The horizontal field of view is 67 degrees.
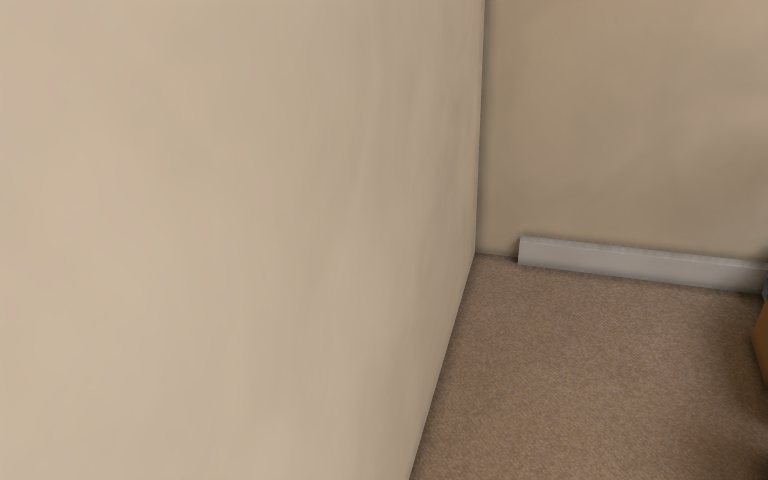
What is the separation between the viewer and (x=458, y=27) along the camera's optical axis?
1232mm

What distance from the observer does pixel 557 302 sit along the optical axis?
1.76 metres

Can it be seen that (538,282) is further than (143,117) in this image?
Yes

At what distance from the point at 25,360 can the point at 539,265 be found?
1774mm

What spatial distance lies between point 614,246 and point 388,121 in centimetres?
126.8

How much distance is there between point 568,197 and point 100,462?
65.16 inches

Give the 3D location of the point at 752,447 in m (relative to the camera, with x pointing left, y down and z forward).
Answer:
(-0.835, 0.470, 1.308)

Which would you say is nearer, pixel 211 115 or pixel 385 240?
pixel 211 115

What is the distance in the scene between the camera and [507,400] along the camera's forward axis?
145.7 centimetres

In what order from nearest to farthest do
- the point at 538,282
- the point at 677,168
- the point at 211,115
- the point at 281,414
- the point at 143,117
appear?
the point at 143,117 < the point at 211,115 < the point at 281,414 < the point at 677,168 < the point at 538,282

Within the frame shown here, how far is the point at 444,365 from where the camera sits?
156.8 cm

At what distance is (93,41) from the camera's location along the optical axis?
29.2 cm

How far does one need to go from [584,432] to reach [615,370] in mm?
234

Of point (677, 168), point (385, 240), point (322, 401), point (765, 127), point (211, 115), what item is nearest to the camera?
point (211, 115)

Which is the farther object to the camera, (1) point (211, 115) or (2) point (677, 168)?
(2) point (677, 168)

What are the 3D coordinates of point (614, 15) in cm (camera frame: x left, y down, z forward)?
(-59.1, -57.6, 148.1)

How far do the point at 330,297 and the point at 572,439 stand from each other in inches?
36.93

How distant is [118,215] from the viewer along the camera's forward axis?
1.060 feet

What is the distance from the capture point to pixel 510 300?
1780mm

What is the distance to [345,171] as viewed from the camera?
66.7cm

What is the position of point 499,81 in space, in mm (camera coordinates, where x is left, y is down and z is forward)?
(-332, -455, 1658)

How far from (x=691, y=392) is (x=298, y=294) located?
126.3 cm

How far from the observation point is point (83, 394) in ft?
1.03
